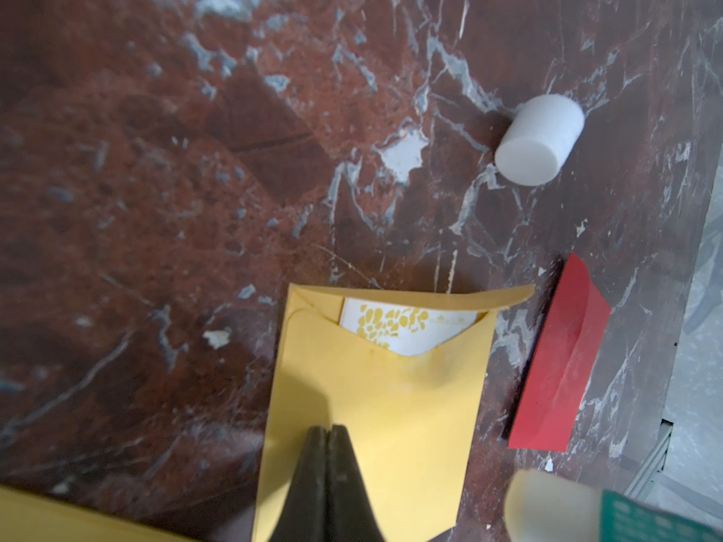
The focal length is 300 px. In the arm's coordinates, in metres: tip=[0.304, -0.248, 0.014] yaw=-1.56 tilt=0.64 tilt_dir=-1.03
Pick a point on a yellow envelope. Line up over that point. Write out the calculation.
Yellow envelope: pixel (406, 403)
Spot straight below the gripper: (320, 433)
Error right in the image ~ 0.037 m
Error up in the image ~ 0.000 m
Image right, in the arm's axes = (cos(yaw), sin(yaw)) = (cos(-1.56), sin(-1.56)) = (0.011, -1.000)
Image up, in the arm's axes = (-sin(yaw), cos(yaw)) = (1.000, 0.011)
Move = error right * image right + error up * image up = 0.037 * (0.011, -1.000) + 0.000 * (1.000, 0.011) = (0.000, -0.037) m
New position = tip + move = (0.304, -0.248) + (0.000, -0.037) = (0.304, -0.285) m
Distance to move = sqrt(0.000**2 + (-0.037)**2) = 0.037 m
Lined up already (within 0.02 m)? 0.037 >= 0.02, so no
